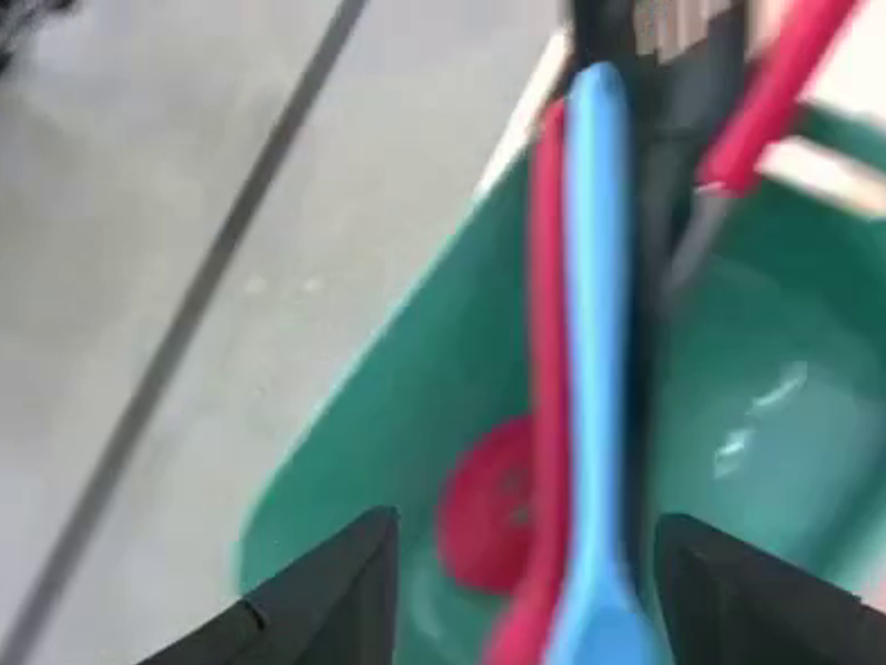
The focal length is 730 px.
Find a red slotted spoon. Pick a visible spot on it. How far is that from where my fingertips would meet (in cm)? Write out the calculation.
Where the fingertips would meet: pixel (529, 539), depth ≈ 11.0 cm
Red slotted spoon: pixel (501, 530), depth ≈ 35.6 cm
Forward = object depth - fingertip depth = 35.6 - 11.0 = 24.6 cm
Right of the fingertips ≈ 0.9 cm
Down from the fingertips ≈ 3.9 cm
Total distance = √(forward² + right² + down²) = √(24.6² + 0.9² + 3.9²) = 24.9 cm
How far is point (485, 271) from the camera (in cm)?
34.8
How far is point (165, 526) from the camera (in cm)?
150.7
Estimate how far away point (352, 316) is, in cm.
148.6
